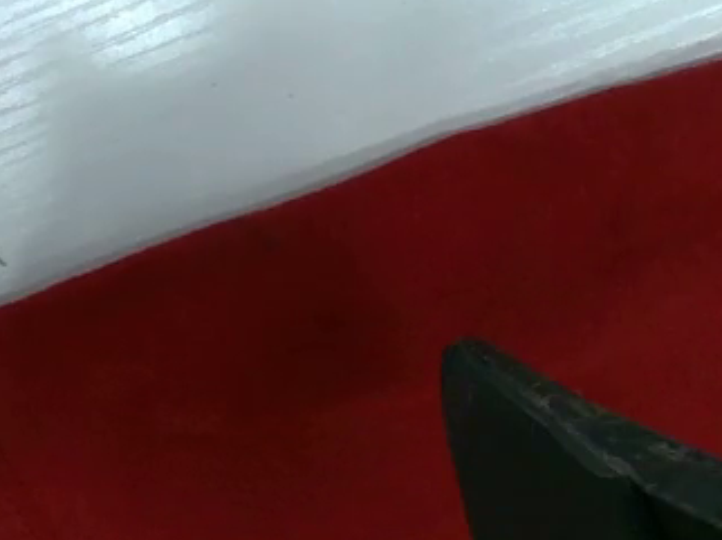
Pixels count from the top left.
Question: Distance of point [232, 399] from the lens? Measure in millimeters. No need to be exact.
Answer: 177 millimetres

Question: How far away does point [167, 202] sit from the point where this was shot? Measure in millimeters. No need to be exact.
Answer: 164 millimetres

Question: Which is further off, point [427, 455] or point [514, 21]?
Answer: Point [427, 455]

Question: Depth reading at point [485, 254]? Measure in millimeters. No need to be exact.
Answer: 171 millimetres

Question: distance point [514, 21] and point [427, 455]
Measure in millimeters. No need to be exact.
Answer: 87 millimetres

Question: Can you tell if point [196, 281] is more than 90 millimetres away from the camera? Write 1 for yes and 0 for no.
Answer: 1

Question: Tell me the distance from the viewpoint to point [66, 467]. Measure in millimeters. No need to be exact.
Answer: 178 millimetres

